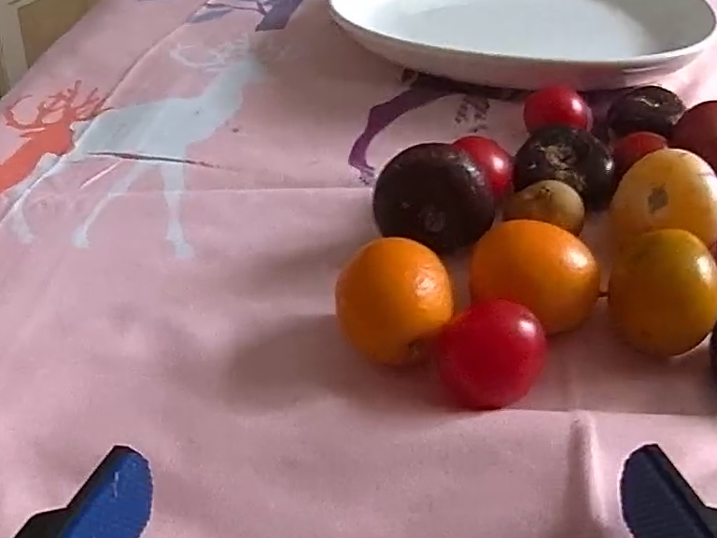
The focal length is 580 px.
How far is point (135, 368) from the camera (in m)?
0.17
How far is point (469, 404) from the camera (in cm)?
15.2
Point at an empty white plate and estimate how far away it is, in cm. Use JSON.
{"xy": [524, 14], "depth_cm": 36.5}
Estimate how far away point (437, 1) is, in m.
0.39
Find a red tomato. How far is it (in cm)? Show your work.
Position in the image: (491, 352)
Edge pixels: (451, 395), (532, 314)
Apparent size = sqrt((532 - 451)^2 + (395 - 314)^2) = 115 px
Real size ≈ 3.0 cm
Depth = focal length * real size / apparent size = 580 * 3.0 / 115 = 15.1 cm
